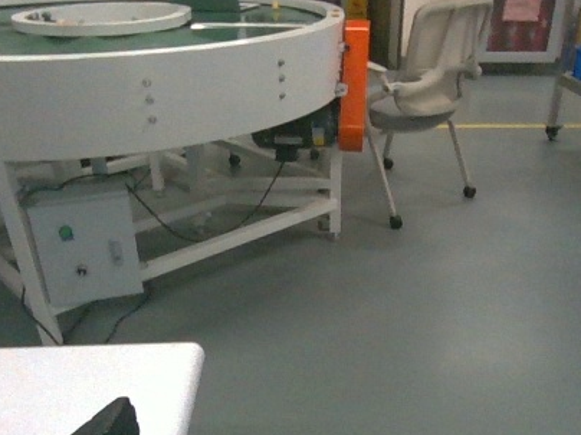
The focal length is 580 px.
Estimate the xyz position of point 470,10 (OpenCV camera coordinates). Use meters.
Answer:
(0.673, -0.769, 2.205)

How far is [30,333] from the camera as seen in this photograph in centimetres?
183.5

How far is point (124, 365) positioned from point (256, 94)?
1205mm

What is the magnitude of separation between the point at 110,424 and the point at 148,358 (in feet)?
1.436

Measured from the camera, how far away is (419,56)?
2.212 m

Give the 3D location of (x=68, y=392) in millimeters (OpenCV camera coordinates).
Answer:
(-181, 144, 474)

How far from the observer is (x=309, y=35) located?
5.665ft

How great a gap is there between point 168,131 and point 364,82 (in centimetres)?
78.3

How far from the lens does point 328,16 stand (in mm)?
2055

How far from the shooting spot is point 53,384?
484 mm

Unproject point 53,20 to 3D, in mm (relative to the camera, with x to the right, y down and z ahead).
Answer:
(-868, -721, 2287)

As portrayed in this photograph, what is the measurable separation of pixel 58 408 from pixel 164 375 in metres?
0.084

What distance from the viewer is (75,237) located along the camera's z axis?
5.262 ft

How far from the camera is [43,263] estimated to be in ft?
5.249

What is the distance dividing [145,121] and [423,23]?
1.158 metres

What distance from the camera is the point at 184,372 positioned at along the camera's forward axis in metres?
0.493

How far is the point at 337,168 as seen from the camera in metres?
2.259
